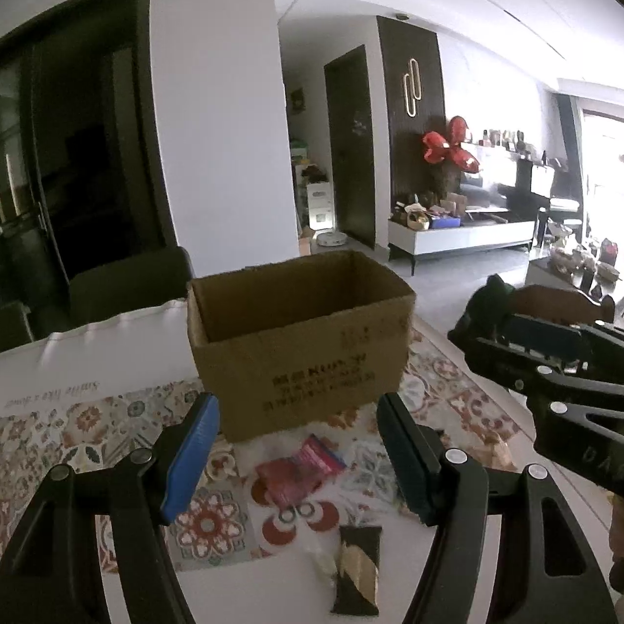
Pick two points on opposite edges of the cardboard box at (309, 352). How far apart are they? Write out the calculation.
Physical size ≈ 20.6 cm
Edges: (290, 260), (323, 419)
Size in pixels = √((323 - 290)² + (419 - 260)²) = 162 px
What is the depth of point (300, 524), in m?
0.240
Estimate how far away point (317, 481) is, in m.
0.273
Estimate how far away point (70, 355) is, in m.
0.510
